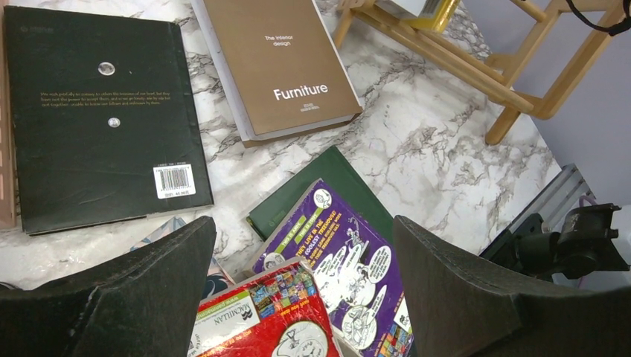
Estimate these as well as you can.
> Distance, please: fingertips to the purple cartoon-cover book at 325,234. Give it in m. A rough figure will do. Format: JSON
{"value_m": 0.20}
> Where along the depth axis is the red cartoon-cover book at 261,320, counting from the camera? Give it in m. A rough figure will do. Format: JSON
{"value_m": 0.26}
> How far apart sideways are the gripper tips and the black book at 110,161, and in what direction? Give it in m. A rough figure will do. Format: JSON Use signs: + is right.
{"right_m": -0.18}
